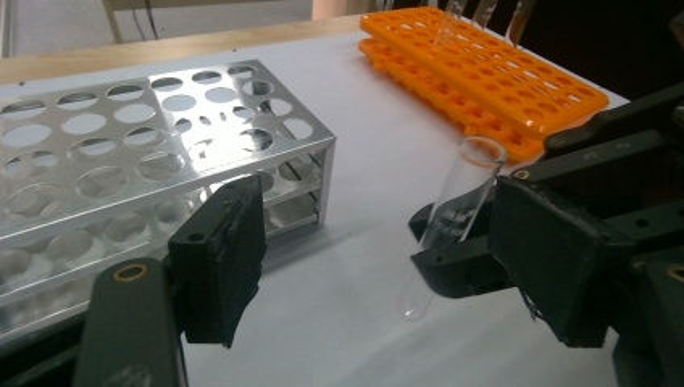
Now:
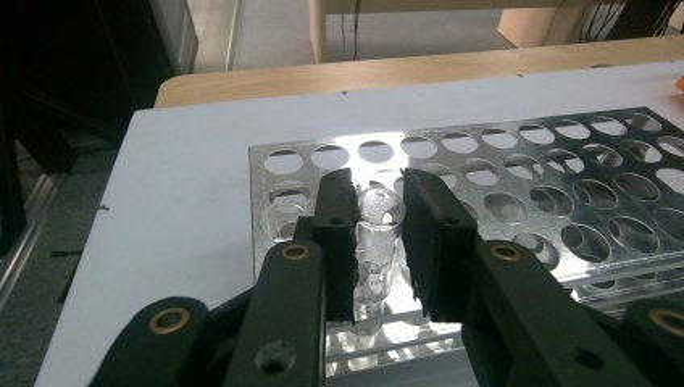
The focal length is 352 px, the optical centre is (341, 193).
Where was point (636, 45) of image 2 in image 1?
[356, 20]
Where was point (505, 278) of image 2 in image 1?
on the gripper
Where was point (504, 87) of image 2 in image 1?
[212, 63]
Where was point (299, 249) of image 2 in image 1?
on the gripper
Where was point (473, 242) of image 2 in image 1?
on the gripper
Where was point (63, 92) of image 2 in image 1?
out of view
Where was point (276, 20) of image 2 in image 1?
[65, 20]
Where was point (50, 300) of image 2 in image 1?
out of view
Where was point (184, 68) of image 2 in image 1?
out of view
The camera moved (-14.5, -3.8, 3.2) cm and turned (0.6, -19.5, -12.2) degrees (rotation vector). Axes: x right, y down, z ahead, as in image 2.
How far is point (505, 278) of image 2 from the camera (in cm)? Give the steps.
Match in image 1: it moves with the camera, so can't triangulate
Estimated depth ≈ 6.4 cm
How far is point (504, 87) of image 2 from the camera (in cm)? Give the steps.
Match in image 1: (212, 63)
Lens distortion: small
Without the rotation = (212, 63) rotated by (-0.6, 19.5, 12.2) degrees = (364, 63)
Parallax in x = 364 − 504 = -140 px
Pixels from centre = 364 − 341 = 23 px
Depth = (focal length × move right − pixels from centre × move ahead) / parallax = (352 × (-14.5) − 23 × 3.2) / (-140) = (-5104 − 73.6) / (-140) = -5177.6 / (-140) = 37.0 cm
